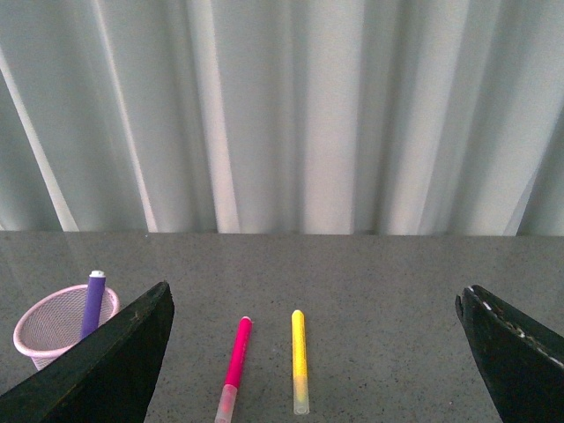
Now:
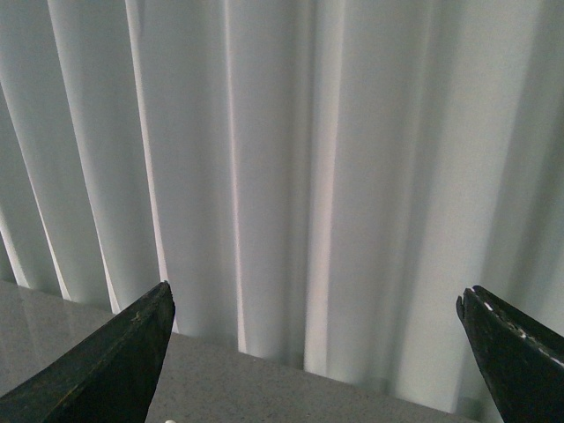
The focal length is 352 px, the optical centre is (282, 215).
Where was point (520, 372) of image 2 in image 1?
on the gripper
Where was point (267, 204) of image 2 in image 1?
[143, 41]
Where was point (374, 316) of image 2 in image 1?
[274, 153]
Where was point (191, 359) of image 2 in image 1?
[97, 243]
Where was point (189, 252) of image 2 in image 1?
[64, 124]
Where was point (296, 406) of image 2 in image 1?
[215, 253]
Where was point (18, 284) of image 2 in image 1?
out of view
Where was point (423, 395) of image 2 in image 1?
[327, 218]
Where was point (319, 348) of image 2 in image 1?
[228, 198]
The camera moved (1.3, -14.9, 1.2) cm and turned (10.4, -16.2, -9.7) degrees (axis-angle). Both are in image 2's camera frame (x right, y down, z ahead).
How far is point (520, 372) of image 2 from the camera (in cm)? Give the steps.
In image 1: it moves with the camera, so can't triangulate
Depth by eye ≈ 7.7 cm
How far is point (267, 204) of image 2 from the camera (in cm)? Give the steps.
In image 1: (143, 41)
Lens distortion: small
Corrected for the turn = (143, 41) rotated by (-10.4, 16.2, 9.7) degrees = (276, 112)
Shift in y = 112 - 204 = -92 px
Pixels from centre = 112 - 215 = -103 px
Depth = (focal length * move down - pixels from centre * move ahead) / shift = (352 * (-14.9) - (-103) * 1.2) / (-92) = (-5244.8 - (-123.6)) / (-92) = -5121.2 / (-92) = 55.7 cm
